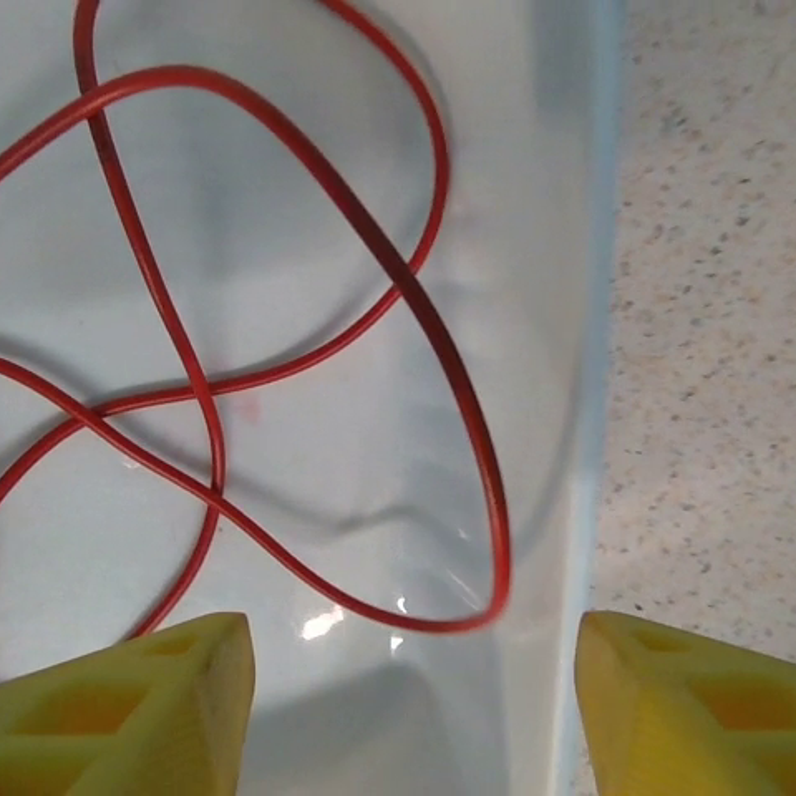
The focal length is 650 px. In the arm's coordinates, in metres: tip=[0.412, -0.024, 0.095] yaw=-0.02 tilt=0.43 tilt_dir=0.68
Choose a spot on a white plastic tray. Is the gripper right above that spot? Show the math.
White plastic tray: at (349, 455)
Going straight down, the gripper lands at: (312, 487)
Offset right in the picture ≈ 0.009 m
Offset up in the picture ≈ 0.008 m
Picture right, in the arm's axes = (cos(yaw), sin(yaw)) = (cos(-0.02), sin(-0.02)) = (1.000, -0.020)
Picture up, in the arm's axes = (-sin(yaw), cos(yaw)) = (0.020, 1.000)
Move = offset right * picture right + offset up * picture up = 0.009 * (1.000, -0.020) + 0.008 * (0.020, 1.000) = (0.009, 0.008) m
Goal = tip + move = (0.412, -0.024) + (0.009, 0.008) = (0.421, -0.016) m
Distance to move = sqrt(0.009^2 + 0.008^2) = 0.012 m
Lined up (within 0.02 m)? 0.012 < 0.02, so yes
